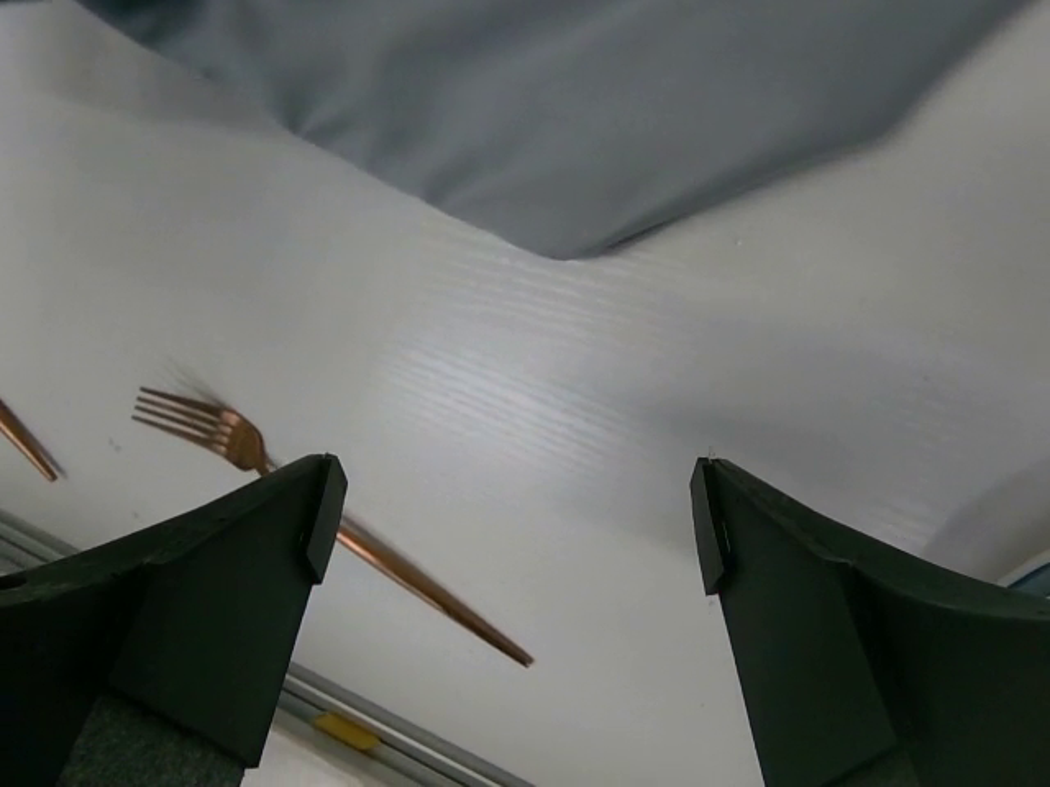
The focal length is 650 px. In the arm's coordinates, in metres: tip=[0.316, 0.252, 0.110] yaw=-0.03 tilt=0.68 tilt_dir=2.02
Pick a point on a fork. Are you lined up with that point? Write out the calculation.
Fork: pixel (205, 425)
Spot straight below the gripper: (611, 379)
Gap right in the image ~ -0.199 m
Gap up in the image ~ -0.042 m
Image right, in the arm's axes = (cos(yaw), sin(yaw)) = (cos(-0.03), sin(-0.03)) = (1.000, -0.030)
Image up, in the arm's axes = (-sin(yaw), cos(yaw)) = (0.030, 1.000)
Move = gap right * image right + gap up * image up = -0.199 * (1.000, -0.030) + (-0.042) * (0.030, 1.000) = (-0.200, -0.036) m
New position = tip + move = (0.316, 0.252) + (-0.200, -0.036) = (0.116, 0.216) m
Length of the move = sqrt((-0.200)**2 + (-0.036)**2) = 0.203 m
Lined up (within 0.02 m)? 0.203 >= 0.02, so no
